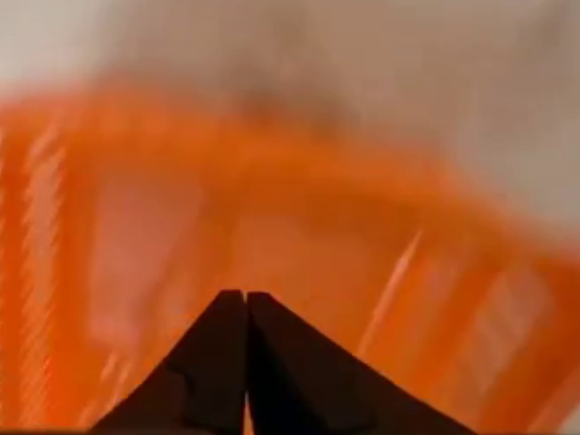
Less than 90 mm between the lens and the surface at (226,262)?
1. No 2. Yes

1

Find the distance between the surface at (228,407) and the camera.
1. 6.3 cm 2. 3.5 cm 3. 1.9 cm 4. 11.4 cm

1

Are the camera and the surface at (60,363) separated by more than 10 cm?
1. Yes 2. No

1

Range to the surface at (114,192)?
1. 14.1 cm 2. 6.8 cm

1

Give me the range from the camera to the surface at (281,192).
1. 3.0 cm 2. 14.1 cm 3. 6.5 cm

2

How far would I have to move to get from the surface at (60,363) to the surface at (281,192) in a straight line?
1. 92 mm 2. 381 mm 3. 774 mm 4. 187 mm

1

